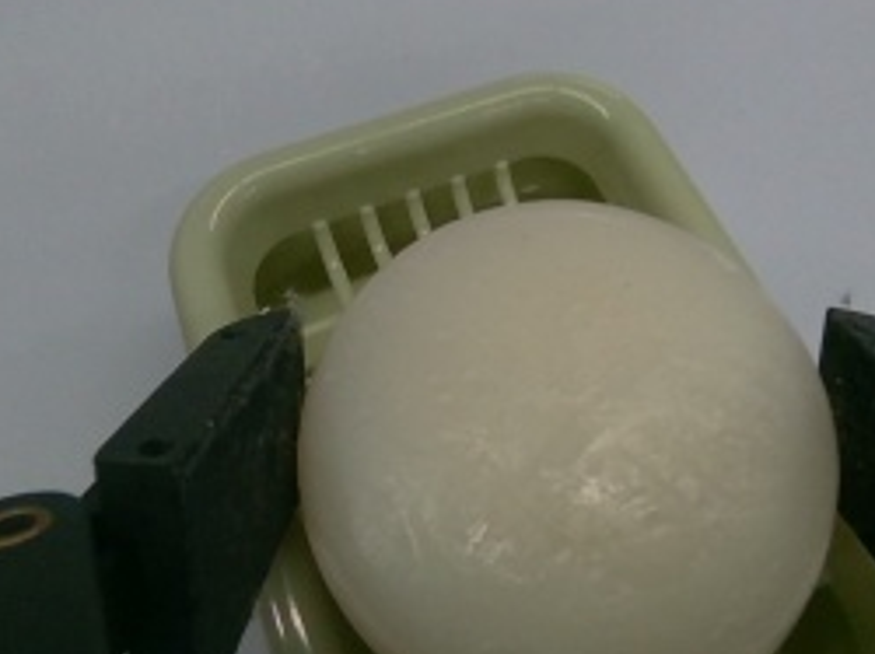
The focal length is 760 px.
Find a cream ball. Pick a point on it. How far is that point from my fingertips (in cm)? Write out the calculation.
Where the fingertips would meet: pixel (548, 358), depth ≈ 11.2 cm
Cream ball: pixel (568, 431), depth ≈ 7.5 cm
Forward = object depth − fingertip depth = 7.5 − 11.2 = -3.7 cm
Right of the fingertips ≈ -0.2 cm
Down from the fingertips ≈ 0.5 cm
Total distance = √(forward² + right² + down²) = √((-3.7)² + (-0.2)² + 0.5²) = 3.7 cm
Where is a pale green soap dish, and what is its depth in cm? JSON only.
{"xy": [302, 218], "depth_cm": 13.0}
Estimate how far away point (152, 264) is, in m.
0.15
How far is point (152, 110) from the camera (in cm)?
16.9
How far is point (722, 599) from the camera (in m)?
0.07
